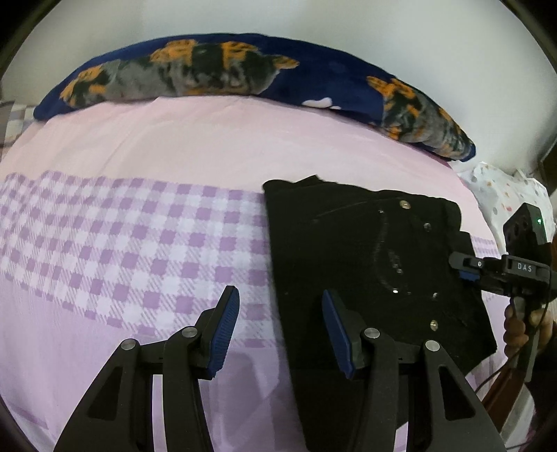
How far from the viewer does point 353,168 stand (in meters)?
0.274

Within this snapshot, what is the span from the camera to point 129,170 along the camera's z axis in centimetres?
17.8

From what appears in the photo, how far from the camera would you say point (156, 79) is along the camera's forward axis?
0.231 metres

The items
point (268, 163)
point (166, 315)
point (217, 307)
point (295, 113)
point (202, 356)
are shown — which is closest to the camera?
point (202, 356)

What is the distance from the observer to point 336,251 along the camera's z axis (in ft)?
0.491

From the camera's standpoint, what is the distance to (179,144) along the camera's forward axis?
0.704ft

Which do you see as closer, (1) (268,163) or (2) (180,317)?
(2) (180,317)

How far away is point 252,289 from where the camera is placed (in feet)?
0.506

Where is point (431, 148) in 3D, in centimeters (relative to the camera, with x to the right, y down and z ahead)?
(39.2, -22.2, 41.7)

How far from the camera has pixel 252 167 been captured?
22.3 cm

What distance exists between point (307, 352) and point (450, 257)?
0.531 ft

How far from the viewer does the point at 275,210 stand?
0.170 m

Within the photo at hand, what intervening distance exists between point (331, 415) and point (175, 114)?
373 millimetres

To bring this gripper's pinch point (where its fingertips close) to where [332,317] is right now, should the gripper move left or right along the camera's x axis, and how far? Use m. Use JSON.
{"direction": "right", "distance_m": 0.025}

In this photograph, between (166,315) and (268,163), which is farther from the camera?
(268,163)

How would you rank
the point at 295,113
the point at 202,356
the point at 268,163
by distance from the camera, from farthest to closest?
1. the point at 295,113
2. the point at 268,163
3. the point at 202,356

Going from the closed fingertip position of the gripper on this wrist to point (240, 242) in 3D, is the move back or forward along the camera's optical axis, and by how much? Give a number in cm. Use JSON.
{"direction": "forward", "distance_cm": 4.1}

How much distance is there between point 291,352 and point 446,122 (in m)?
0.585

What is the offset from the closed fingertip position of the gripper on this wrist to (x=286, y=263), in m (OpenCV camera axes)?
(0.005, -0.015, 0.015)

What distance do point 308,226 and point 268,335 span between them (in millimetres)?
85

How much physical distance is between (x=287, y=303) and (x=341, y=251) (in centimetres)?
5.4

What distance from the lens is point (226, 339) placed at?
0.297ft

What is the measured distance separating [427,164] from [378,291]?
0.431 meters

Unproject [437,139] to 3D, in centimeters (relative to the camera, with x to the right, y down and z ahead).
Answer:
(38.8, -23.3, 38.0)

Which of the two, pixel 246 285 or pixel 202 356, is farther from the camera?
pixel 246 285

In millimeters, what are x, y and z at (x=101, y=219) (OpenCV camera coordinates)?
(-161, -14, 143)

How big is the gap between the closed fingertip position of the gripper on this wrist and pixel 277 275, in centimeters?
1.5
